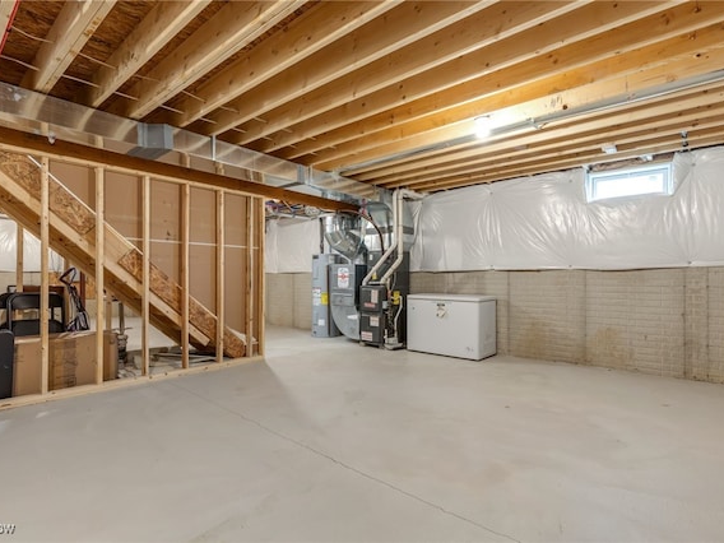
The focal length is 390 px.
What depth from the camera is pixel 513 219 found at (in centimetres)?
520

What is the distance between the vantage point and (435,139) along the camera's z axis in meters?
3.78

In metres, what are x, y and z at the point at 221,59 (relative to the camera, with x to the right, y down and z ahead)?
(-0.89, -1.34, 2.46)

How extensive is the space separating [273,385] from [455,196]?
144 inches

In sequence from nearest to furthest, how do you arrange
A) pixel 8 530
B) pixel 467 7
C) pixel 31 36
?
pixel 8 530
pixel 467 7
pixel 31 36

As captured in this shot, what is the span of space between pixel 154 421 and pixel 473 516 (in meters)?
2.28

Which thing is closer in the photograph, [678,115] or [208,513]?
[208,513]

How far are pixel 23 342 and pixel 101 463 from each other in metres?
1.93

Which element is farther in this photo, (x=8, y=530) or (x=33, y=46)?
(x=33, y=46)

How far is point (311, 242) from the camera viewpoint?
310 inches

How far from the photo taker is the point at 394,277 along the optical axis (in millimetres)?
5843

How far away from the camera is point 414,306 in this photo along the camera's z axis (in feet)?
18.0

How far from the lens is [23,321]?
4.16 meters

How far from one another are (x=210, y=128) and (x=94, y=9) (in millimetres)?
1711

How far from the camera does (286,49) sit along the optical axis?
247 cm

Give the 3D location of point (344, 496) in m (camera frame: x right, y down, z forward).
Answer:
(-0.08, 1.07, 1.88)

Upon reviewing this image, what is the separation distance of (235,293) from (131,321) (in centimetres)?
526

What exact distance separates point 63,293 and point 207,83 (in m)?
3.37

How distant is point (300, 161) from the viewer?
465cm

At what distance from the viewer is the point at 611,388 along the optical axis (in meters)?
3.77

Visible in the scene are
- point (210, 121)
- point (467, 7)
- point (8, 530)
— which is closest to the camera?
point (8, 530)

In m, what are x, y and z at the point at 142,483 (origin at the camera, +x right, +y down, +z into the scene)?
(-1.11, 1.07, 1.96)

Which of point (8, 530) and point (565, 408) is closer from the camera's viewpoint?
point (8, 530)
